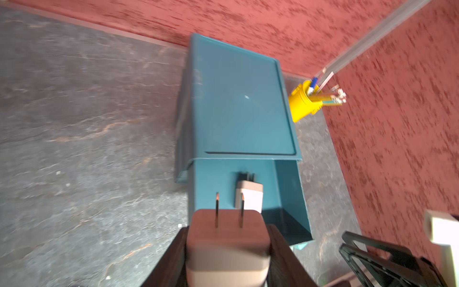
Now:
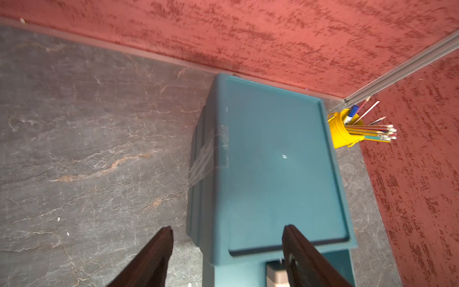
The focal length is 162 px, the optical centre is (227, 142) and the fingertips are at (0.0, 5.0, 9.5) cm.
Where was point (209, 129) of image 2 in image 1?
[188, 78]
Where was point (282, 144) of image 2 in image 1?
[245, 89]
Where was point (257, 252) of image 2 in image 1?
[226, 153]
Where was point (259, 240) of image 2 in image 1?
[227, 147]
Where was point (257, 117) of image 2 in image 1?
[225, 68]
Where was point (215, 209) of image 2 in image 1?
[193, 124]
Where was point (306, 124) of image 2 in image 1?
[265, 77]
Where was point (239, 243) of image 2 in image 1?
[213, 148]
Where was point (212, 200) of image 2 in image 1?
[190, 119]
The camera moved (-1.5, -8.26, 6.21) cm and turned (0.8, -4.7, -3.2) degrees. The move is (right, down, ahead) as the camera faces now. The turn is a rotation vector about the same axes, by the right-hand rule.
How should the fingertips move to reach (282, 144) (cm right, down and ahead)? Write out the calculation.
In image 1: (245, 89)
Lens distortion: small, but non-square pixels can throw off triangulation
Depth by eye ≈ 21.3 cm
Right of the camera = (x - centre x) * depth / focal length = (282 - 227) * 21.3 / 162 = 7.2 cm
Down from the camera = (y - centre y) * depth / focal length = (144 - 142) * 21.3 / 162 = 0.3 cm
Offset = (right, down, depth) - fingertips = (7.2, 0.3, 21.3) - (0.0, 5.0, 9.5) = (7.2, -4.7, 11.8) cm
Between the fingers? no
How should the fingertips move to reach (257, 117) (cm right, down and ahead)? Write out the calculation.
In image 1: (225, 68)
Lens distortion: small, but non-square pixels can throw off triangulation
Depth by eye ≈ 21.3 cm
Right of the camera ≈ 3.9 cm
Down from the camera ≈ -3.1 cm
Offset = (right, down, depth) - fingertips = (3.9, -3.1, 21.3) - (0.0, 5.0, 9.5) = (3.9, -8.1, 11.8) cm
Between the fingers? no
